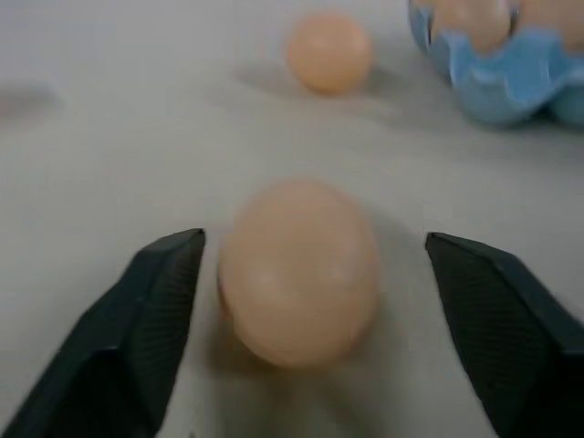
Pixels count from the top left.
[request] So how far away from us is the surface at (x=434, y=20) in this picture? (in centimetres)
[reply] 20.8
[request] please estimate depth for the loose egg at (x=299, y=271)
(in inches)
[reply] 3.5
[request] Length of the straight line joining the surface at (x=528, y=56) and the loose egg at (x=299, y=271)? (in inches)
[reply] 7.2
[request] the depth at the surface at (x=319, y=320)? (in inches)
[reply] 3.5
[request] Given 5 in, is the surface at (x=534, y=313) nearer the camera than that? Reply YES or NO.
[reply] YES
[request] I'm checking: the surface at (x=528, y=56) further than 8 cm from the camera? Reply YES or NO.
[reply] YES
